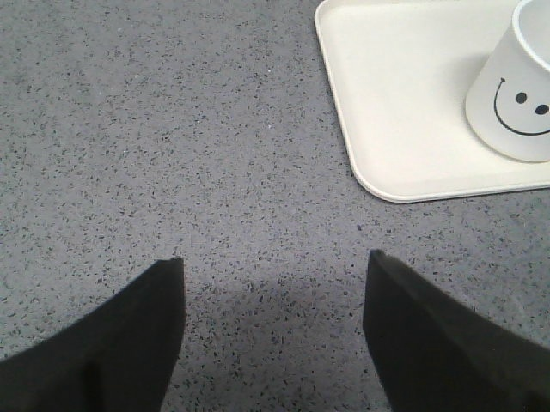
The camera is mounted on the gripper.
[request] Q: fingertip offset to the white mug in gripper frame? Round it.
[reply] right: 17 centimetres, up: 3 centimetres, forward: 20 centimetres
